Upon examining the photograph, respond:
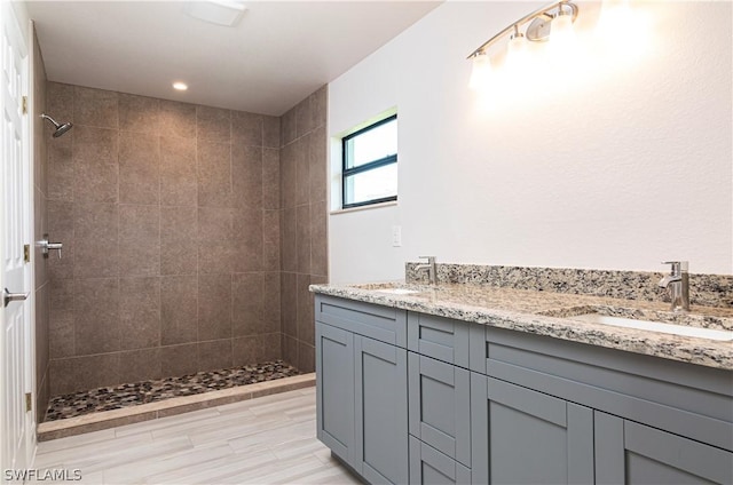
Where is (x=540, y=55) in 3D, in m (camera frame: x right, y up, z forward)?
(0.74, 0.80, 1.89)

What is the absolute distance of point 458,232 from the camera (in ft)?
7.46

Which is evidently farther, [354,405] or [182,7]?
[182,7]

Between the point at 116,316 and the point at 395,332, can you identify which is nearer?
the point at 395,332

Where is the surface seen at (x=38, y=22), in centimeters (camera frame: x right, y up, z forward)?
(-184, 123, 247)

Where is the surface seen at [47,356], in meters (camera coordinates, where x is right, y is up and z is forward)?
(-2.32, -0.83, 3.21)

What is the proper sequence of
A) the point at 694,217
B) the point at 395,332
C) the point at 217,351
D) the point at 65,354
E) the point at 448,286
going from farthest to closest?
the point at 217,351
the point at 65,354
the point at 448,286
the point at 395,332
the point at 694,217

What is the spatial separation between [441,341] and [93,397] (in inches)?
120

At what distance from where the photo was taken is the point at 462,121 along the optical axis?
2.25m

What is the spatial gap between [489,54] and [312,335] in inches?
102

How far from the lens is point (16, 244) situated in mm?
1917

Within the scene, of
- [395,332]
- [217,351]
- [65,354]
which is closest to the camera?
[395,332]

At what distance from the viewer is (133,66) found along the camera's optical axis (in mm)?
3115

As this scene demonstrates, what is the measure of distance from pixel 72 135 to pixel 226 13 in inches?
75.9

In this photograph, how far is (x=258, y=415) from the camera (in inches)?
112

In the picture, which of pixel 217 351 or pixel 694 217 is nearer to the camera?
pixel 694 217

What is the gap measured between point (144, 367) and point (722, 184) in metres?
3.99

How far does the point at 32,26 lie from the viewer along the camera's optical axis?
2.49 meters

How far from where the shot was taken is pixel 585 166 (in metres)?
1.70

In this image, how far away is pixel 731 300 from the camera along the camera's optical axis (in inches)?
51.0

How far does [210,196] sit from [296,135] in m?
0.95

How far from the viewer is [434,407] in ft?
5.05

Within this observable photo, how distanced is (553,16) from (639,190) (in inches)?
30.8
